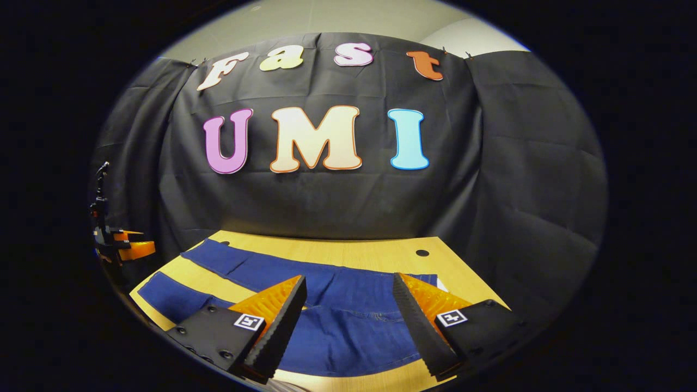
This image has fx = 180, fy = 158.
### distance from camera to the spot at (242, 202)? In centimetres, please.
61.7 cm

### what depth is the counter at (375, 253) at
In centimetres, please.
59.6 cm

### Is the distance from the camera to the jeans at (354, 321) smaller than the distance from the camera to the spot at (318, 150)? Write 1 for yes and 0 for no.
1

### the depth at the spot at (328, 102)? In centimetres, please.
56.1 cm

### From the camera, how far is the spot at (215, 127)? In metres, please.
0.507 m

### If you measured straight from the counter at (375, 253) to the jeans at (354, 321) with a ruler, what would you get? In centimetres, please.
32.9 cm

